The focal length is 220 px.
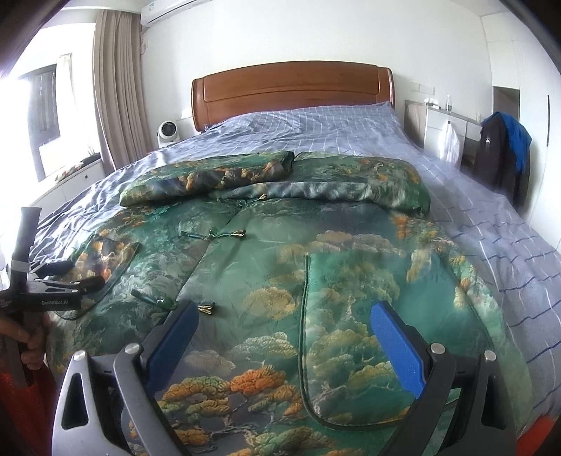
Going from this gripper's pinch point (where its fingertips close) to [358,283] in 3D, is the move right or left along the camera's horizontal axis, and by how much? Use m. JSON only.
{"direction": "right", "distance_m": 0.056}

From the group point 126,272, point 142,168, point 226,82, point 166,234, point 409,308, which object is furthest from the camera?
point 226,82

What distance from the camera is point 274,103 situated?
1588mm

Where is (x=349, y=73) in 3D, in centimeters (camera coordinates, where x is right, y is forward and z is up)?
(57.3, 137.1, 143.8)

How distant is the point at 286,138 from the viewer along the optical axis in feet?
3.105

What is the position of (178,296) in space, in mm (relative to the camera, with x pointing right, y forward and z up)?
(-88, 163, -47)

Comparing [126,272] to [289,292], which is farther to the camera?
[126,272]

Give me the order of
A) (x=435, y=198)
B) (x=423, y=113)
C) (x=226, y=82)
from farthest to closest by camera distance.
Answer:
(x=226, y=82) > (x=423, y=113) > (x=435, y=198)

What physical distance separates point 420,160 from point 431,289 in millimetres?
581

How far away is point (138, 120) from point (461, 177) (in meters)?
2.758

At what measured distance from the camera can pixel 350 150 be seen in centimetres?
66.1

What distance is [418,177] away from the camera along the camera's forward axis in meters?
0.299

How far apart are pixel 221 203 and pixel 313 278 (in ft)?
0.654

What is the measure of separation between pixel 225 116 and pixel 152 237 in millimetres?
1887

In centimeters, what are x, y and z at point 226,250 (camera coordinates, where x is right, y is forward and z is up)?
(-5.4, 20.4, -0.9)

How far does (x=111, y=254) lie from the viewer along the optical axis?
213 mm

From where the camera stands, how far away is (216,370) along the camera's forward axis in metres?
0.109

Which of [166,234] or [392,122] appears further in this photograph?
[392,122]

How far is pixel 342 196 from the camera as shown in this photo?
10.82 inches

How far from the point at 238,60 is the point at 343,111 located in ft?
3.801

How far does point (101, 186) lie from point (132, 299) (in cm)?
75.8

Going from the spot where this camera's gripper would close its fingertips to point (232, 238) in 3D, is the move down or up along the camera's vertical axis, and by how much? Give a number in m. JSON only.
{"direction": "up", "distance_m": 0.039}

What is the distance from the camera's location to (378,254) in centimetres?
17.9

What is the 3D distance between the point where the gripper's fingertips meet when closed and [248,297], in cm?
3.9

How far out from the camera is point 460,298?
121 mm

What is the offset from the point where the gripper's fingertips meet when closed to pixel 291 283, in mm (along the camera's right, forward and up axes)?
(6, 35, 4)

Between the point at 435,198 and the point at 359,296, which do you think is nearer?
the point at 359,296
